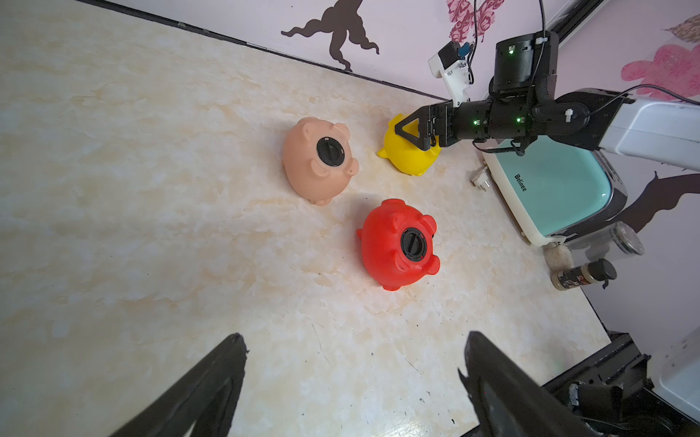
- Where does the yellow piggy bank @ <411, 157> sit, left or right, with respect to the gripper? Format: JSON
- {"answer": "right"}
